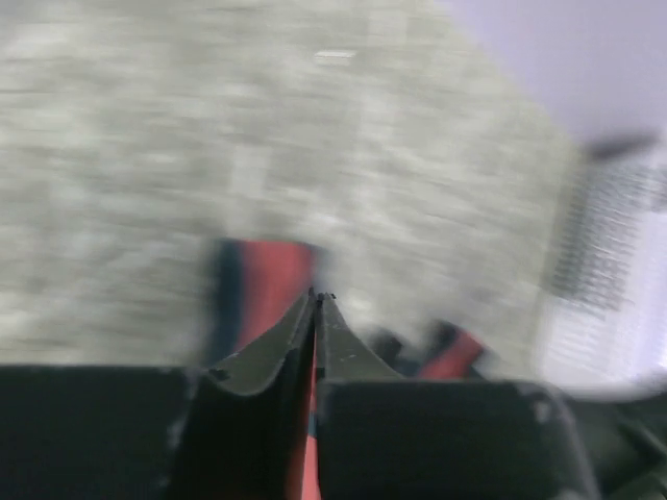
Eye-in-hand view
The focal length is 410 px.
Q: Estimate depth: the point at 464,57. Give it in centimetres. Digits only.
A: 36.8
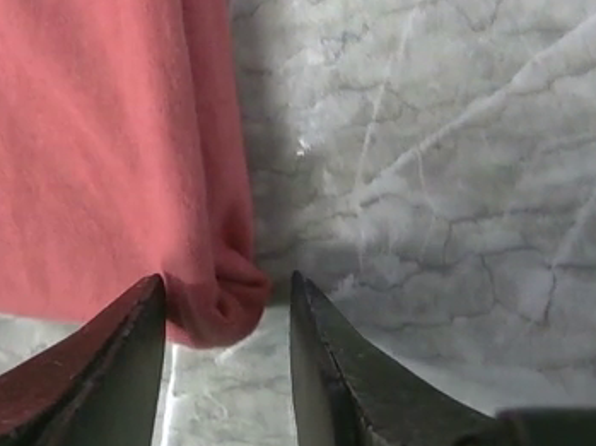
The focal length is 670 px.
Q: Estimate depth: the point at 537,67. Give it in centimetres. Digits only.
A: 11.6
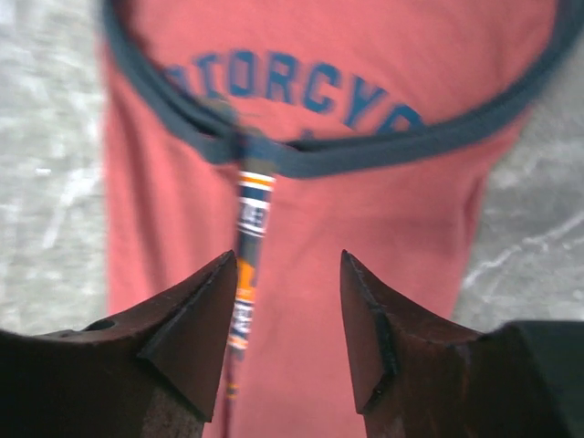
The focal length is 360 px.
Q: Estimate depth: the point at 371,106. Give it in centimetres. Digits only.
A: 19.4
